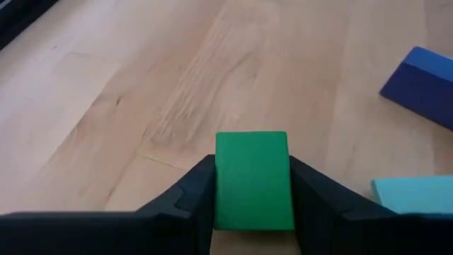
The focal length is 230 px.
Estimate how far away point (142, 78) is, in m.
0.132
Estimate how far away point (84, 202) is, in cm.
10.2
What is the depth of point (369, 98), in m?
0.111
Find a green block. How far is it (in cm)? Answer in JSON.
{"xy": [253, 180], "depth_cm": 8.5}
